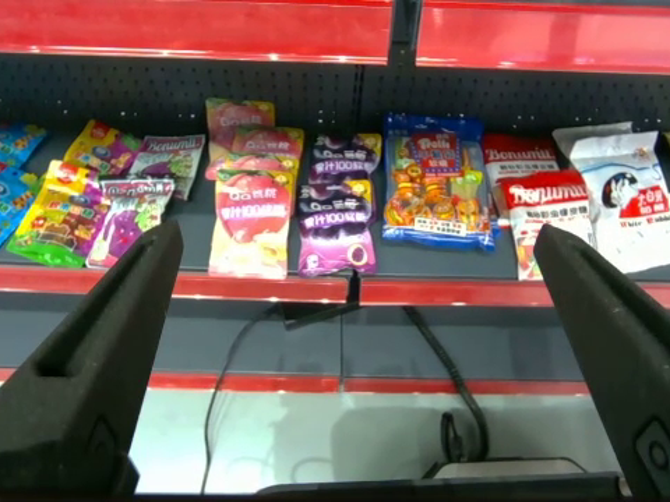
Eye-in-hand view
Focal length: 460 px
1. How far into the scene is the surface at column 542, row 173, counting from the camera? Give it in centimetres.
69.8
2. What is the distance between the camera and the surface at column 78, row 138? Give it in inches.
28.8
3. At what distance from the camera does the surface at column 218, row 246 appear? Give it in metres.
0.647
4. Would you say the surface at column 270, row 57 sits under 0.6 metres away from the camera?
Yes.
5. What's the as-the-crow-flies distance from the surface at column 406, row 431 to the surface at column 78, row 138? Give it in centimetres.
87.7
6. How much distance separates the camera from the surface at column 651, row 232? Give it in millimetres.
672
